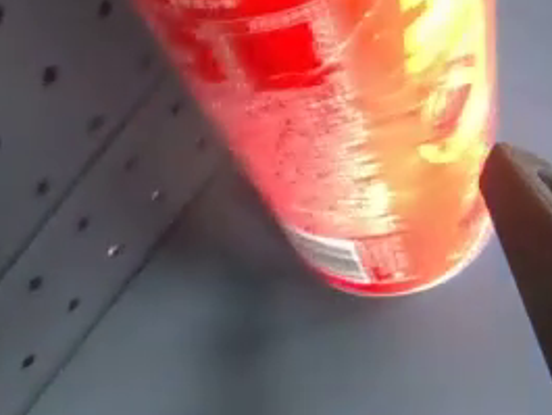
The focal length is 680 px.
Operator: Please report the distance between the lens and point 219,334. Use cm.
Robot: 21.8 cm.
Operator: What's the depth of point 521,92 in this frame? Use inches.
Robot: 9.6 in.
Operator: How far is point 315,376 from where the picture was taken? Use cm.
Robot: 20.2 cm.
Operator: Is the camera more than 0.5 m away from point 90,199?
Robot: No.
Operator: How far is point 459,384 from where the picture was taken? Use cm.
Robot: 18.8 cm.
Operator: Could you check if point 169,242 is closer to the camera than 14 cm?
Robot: No.
